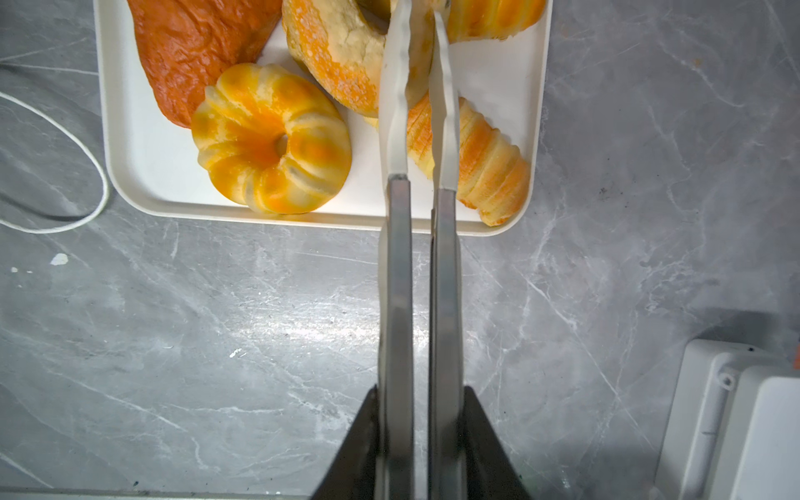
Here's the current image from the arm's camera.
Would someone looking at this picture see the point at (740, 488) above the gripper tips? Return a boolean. false
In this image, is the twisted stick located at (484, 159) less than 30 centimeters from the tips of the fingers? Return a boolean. true
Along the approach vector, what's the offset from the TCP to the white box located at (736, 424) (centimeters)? 6.4 centimeters
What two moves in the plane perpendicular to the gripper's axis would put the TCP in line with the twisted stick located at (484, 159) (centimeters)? 4.6 centimeters to the right / 4.9 centimeters up
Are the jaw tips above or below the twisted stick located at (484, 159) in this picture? below
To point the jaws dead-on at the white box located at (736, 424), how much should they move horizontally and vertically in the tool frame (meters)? 0.237 meters to the right / 0.120 meters down
